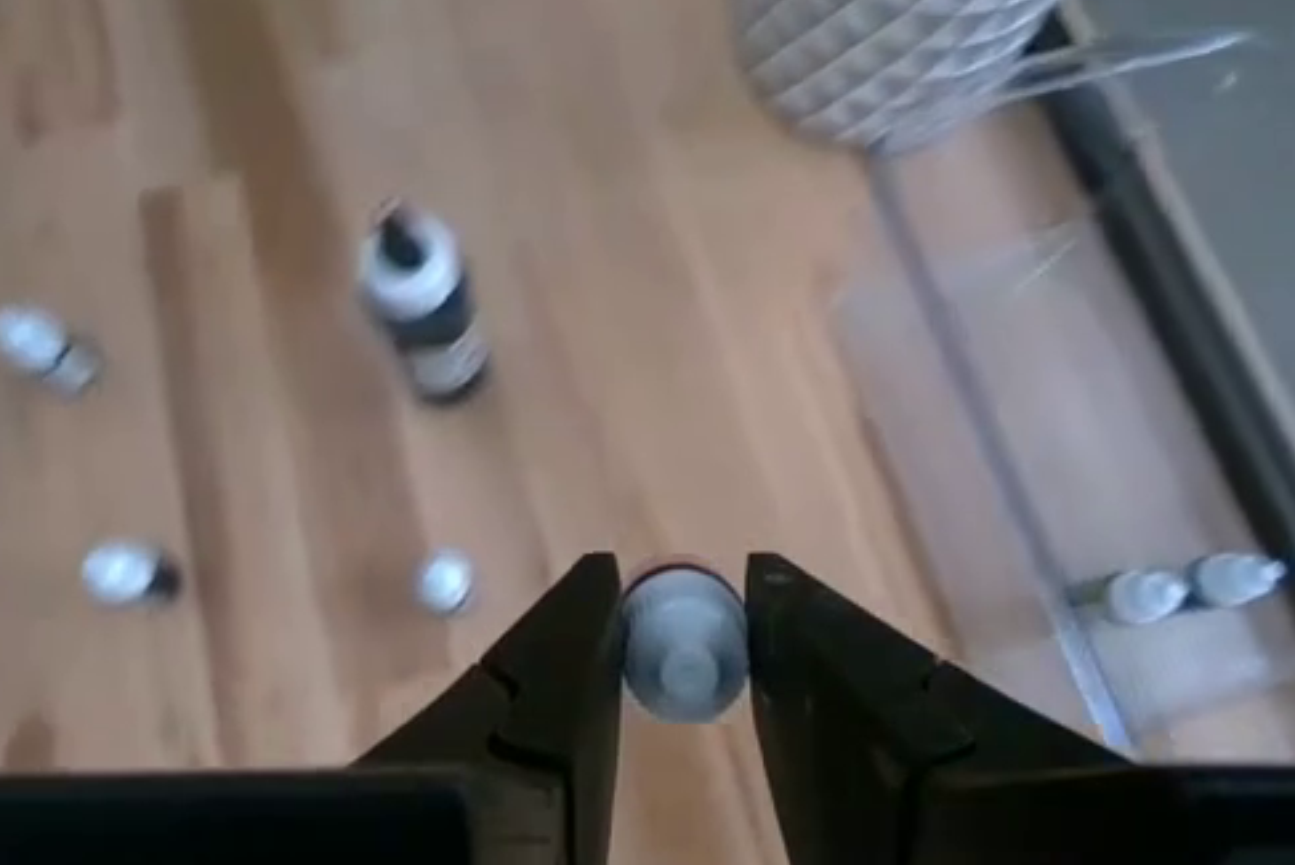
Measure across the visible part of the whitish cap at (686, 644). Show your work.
True size ≈ 1.8 cm
Opposite edges: (686, 565), (686, 722)
Size in the image = 722 − 565 = 157 px
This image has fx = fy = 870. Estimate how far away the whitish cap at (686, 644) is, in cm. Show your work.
Distance from the camera = focal length × true size ÷ size in the image = 870 × 1.8 ÷ 157 = 10.0 cm
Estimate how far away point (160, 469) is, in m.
0.337
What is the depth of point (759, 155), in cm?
38.8
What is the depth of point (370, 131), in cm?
38.4
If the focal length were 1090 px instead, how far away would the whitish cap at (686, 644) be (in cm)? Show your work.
Distance from the camera = focal length × true size ÷ size in the image = 1090 × 1.8 ÷ 157 = 12.5 cm
